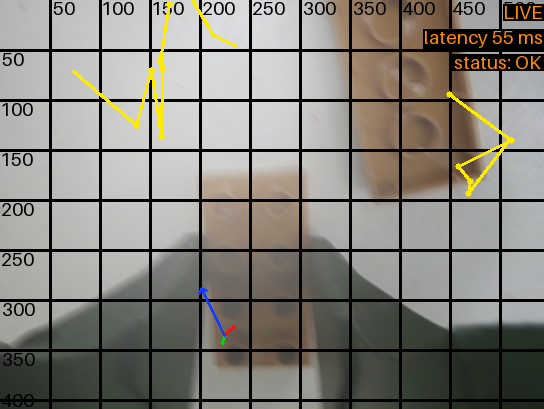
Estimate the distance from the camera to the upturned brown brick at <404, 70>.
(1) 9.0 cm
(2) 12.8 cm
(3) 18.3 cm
2
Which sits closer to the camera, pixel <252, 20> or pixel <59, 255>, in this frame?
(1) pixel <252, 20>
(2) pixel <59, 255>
1
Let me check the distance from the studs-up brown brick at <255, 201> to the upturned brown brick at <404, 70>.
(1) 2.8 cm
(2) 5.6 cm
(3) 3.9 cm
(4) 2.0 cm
2
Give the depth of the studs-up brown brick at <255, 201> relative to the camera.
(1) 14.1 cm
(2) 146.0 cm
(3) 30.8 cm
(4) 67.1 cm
1
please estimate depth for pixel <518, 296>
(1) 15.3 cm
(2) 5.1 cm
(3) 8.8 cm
1
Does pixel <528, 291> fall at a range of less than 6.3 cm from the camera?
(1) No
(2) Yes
1
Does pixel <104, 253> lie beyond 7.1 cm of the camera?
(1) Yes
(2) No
1
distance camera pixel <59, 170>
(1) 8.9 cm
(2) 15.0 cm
2
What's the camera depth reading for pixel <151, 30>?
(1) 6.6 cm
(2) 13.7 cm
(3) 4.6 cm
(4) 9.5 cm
2
